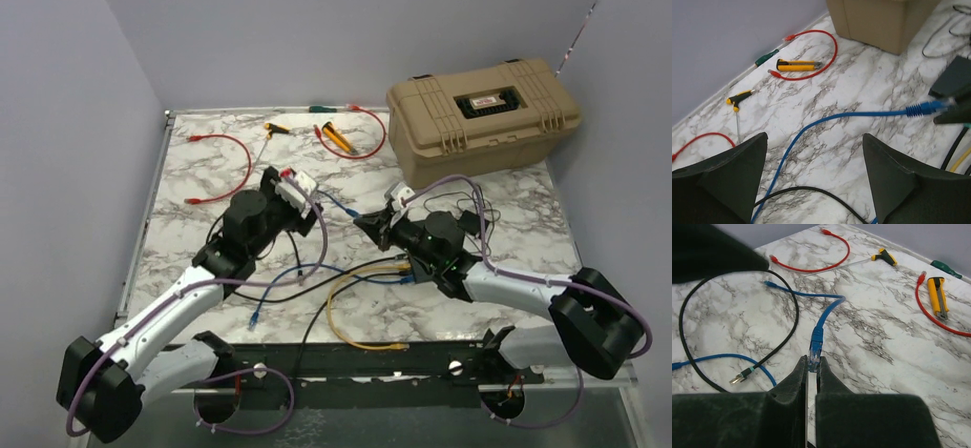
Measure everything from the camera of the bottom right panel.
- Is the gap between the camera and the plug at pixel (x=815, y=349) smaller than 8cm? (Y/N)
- N
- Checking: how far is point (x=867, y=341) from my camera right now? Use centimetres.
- About 36.0cm
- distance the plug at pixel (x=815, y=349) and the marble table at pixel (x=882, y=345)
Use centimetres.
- About 24.8cm
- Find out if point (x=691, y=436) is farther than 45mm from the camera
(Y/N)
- N
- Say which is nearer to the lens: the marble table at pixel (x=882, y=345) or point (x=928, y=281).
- The marble table at pixel (x=882, y=345)
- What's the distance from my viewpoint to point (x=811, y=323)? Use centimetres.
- About 39.3cm
